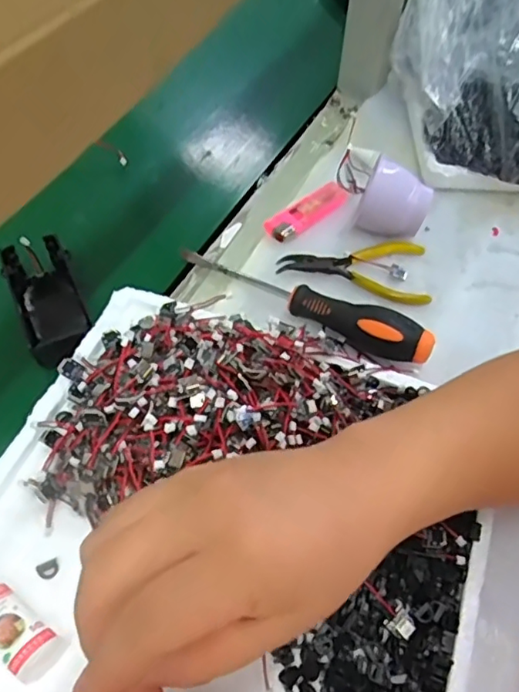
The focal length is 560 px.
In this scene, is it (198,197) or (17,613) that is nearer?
(17,613)

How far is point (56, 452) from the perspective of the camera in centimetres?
32.3

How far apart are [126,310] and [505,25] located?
0.394 meters

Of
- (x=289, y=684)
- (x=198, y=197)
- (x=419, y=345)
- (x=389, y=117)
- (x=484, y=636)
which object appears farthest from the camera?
(x=198, y=197)

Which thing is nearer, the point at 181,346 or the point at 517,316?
the point at 181,346

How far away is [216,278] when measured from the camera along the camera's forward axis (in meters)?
0.432

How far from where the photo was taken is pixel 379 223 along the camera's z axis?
449 millimetres

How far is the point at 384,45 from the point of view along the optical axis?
54.4 cm

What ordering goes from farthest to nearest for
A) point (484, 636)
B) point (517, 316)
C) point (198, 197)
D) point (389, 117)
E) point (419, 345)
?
1. point (198, 197)
2. point (389, 117)
3. point (517, 316)
4. point (419, 345)
5. point (484, 636)

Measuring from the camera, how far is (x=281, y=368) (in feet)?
1.081

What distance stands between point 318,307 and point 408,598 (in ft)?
0.650

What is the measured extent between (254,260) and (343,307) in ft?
0.291

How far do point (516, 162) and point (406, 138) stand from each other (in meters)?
0.119

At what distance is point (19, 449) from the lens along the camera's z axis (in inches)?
13.01

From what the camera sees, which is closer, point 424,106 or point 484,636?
point 484,636

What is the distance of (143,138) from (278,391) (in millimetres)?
863

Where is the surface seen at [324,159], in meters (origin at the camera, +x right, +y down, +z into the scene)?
(0.061, -0.169, 0.522)

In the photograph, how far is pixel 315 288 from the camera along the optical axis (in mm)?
413

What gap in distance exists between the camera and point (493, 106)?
0.460 m

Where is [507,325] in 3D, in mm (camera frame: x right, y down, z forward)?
(191, -16, 419)

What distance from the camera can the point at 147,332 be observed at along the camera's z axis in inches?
14.28

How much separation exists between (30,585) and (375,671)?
0.181 metres

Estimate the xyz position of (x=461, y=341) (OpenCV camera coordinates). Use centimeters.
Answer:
(15.0, -0.3, 40.6)
